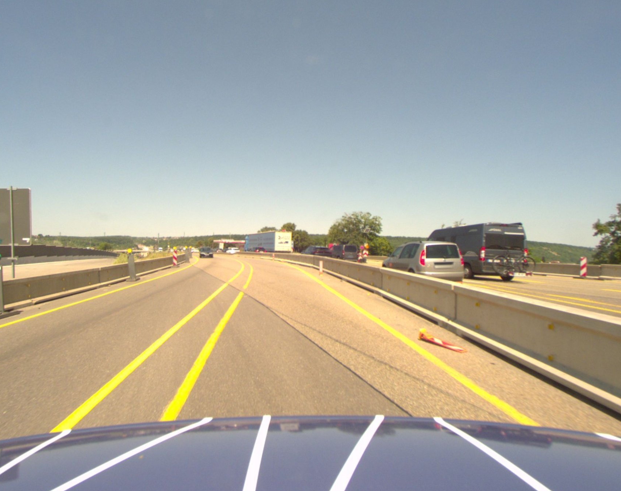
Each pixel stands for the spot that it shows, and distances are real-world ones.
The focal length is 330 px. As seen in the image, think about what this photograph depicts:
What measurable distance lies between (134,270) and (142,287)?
2127mm

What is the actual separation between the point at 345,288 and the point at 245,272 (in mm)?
8512

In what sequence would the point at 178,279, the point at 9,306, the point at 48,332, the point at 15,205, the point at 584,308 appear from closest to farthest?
the point at 48,332 → the point at 9,306 → the point at 584,308 → the point at 15,205 → the point at 178,279

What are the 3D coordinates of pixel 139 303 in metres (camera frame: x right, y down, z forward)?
(-5.12, 1.70, 9.23)

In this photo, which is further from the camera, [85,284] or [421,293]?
[85,284]

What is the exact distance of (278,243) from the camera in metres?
49.7

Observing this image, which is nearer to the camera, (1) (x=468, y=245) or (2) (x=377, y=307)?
(2) (x=377, y=307)

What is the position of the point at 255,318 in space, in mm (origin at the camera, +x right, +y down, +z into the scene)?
(-1282, 1633, 7300)

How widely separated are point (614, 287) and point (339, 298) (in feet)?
44.7

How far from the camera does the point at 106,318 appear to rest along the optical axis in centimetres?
723

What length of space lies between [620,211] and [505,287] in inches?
2180

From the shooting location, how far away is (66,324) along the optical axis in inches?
264

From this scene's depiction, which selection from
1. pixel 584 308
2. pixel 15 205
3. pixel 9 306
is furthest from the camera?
pixel 15 205

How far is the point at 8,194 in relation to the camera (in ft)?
33.5

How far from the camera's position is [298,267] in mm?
23700

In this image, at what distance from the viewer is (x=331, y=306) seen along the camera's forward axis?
8825mm

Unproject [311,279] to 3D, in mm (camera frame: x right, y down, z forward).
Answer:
(-97, 1576, 15390)

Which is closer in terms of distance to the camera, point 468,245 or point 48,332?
point 48,332

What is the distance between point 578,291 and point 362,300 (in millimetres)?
9027

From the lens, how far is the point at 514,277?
46.1ft

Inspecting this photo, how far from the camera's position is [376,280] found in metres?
10.3

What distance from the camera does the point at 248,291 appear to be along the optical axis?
1125cm

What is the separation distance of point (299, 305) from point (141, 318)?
12.9ft
